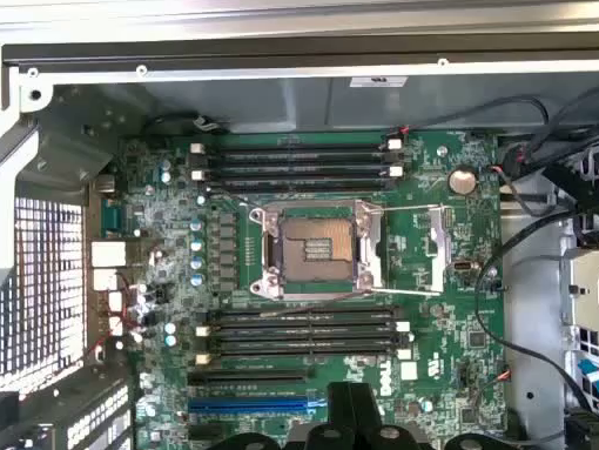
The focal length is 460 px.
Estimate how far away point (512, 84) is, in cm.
23.7
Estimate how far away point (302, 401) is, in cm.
34.8
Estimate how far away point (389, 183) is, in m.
0.34
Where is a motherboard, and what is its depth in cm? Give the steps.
Pixel: (297, 262)
Edges: (124, 308), (473, 281)
Apparent size = sqrt((473 - 124)^2 + (308 - 281)^2) = 350 px
Physical size: about 26.8 cm
Depth = focal length * physical size / apparent size = 460 * 26.8 / 350 = 35.2 cm
